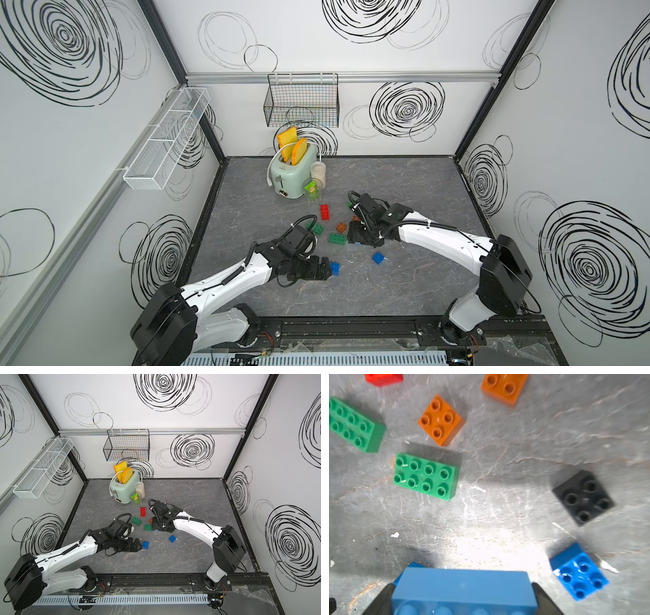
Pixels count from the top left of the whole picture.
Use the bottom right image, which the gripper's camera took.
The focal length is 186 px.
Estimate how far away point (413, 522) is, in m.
0.217
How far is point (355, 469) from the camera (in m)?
0.228
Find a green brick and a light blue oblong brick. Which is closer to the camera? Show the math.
Green brick: pixel (426, 476), depth ~ 18.4 cm
Light blue oblong brick: pixel (463, 585), depth ~ 8.5 cm
Comparison: 8.5 < 18.4
Closer to the camera: light blue oblong brick
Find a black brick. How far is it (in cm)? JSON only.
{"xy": [583, 496], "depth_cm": 15.0}
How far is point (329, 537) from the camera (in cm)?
25.5
